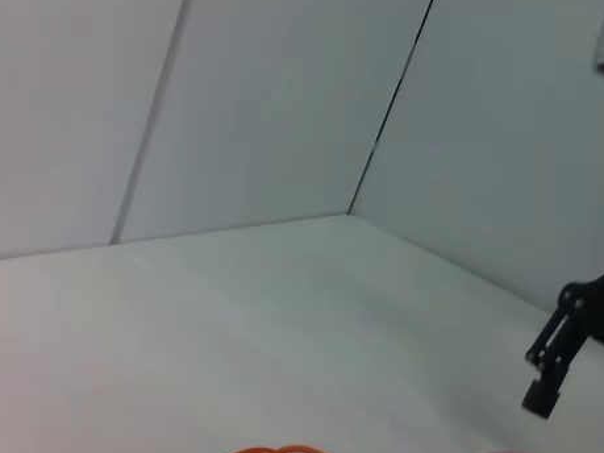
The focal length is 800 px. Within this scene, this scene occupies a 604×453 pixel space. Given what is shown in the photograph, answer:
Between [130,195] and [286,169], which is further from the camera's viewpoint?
[286,169]

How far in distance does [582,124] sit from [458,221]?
0.596 ft

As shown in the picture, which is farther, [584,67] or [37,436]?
[584,67]

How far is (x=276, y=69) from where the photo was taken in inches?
29.23

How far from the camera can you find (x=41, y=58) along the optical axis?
517mm

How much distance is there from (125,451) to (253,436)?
7.9 centimetres

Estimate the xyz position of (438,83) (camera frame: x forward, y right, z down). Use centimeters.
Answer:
(97.0, 16.7, -17.5)

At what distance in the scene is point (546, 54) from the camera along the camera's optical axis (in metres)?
0.907

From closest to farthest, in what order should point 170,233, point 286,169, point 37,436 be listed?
point 37,436 → point 170,233 → point 286,169

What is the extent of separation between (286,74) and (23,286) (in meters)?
0.334

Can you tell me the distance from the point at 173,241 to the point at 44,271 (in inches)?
6.05

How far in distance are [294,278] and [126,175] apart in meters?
0.181

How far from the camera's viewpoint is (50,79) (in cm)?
53.0

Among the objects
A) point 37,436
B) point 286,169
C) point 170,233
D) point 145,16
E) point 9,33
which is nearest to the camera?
point 37,436

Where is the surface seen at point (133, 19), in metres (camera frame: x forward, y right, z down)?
(0.569, -0.118, -0.146)

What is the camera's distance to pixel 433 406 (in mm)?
580

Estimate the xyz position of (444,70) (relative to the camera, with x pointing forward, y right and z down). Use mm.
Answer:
(966, 173, -190)

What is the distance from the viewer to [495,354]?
71.9cm

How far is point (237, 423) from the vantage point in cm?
46.9

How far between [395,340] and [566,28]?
1.473 ft

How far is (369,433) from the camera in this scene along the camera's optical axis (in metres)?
0.509

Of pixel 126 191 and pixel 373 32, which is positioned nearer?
pixel 126 191

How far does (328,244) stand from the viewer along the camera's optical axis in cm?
85.7
